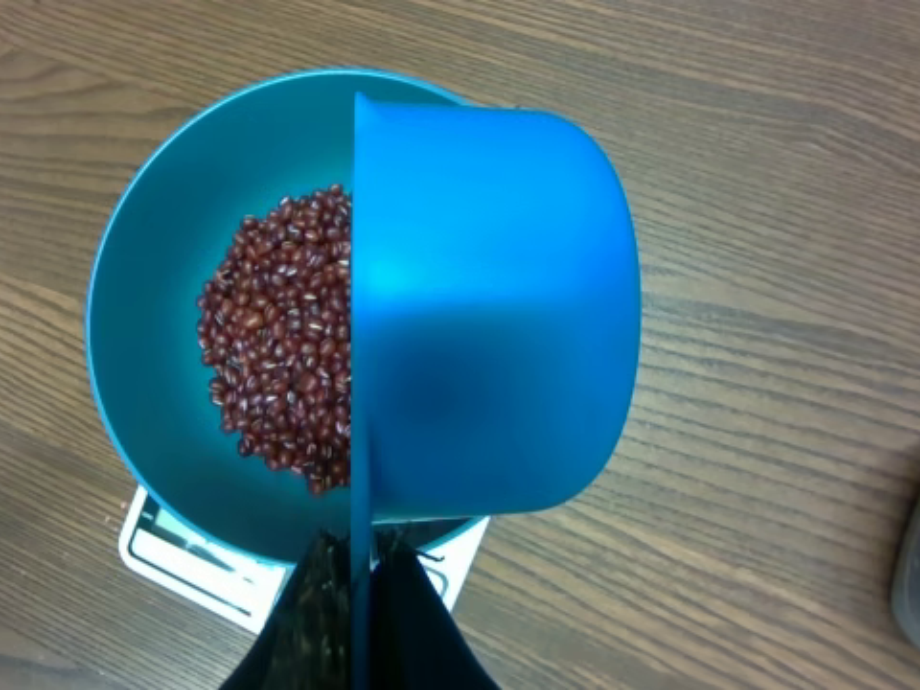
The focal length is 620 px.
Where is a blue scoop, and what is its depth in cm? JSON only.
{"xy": [493, 246], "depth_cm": 9.1}
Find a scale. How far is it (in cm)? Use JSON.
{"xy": [230, 583], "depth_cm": 28.1}
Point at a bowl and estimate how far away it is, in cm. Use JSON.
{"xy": [259, 150], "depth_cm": 24.3}
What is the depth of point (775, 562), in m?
0.272
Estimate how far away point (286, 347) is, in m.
0.249
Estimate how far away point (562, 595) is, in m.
0.280
